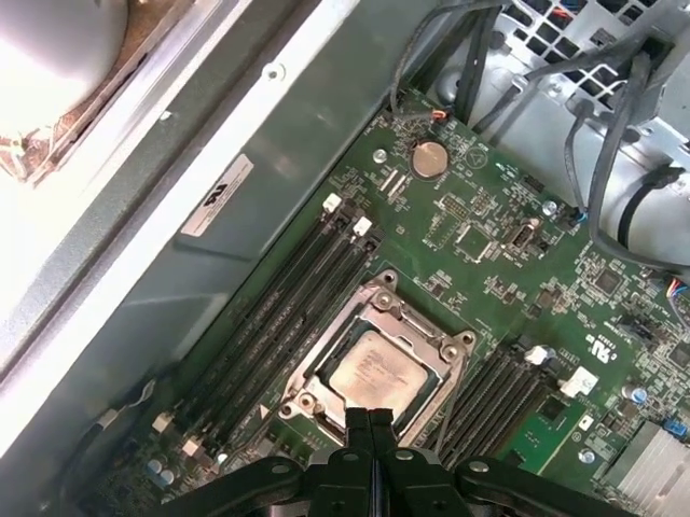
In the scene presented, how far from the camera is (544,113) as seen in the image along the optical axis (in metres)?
0.258

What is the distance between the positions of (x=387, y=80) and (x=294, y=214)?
88 mm

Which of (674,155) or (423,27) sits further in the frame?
(423,27)

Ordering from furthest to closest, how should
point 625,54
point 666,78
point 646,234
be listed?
point 646,234, point 625,54, point 666,78

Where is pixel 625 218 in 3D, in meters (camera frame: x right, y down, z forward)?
(0.164, -0.026, 0.246)

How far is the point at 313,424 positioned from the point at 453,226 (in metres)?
0.136

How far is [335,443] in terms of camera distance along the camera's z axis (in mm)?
239

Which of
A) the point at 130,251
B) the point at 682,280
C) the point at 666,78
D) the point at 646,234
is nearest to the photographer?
the point at 130,251

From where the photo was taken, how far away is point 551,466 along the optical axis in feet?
0.779

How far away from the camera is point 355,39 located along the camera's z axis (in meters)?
0.147

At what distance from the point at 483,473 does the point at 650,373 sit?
7.62 inches

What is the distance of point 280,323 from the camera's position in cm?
23.8

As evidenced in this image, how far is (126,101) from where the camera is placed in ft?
0.883

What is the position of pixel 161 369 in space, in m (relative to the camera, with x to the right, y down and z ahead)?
(-0.097, 0.057, 0.227)

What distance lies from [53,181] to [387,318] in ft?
0.742

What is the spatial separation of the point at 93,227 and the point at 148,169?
0.017m

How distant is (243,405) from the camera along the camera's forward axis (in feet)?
0.783

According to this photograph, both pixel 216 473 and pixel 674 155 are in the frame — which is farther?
pixel 216 473

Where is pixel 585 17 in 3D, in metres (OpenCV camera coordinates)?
(0.120, -0.121, 0.208)

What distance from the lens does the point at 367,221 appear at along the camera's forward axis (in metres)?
0.224

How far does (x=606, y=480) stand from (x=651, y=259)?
12.6cm

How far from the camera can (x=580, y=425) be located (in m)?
0.238

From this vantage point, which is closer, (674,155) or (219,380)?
(674,155)
